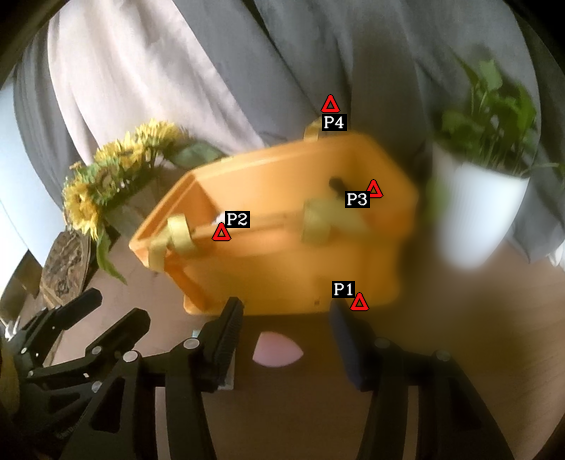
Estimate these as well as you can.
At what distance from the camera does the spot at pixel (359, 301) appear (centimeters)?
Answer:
22.8
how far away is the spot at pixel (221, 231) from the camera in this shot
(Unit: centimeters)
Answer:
16.8
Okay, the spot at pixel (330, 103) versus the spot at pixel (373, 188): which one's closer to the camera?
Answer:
spot at pixel (373, 188)
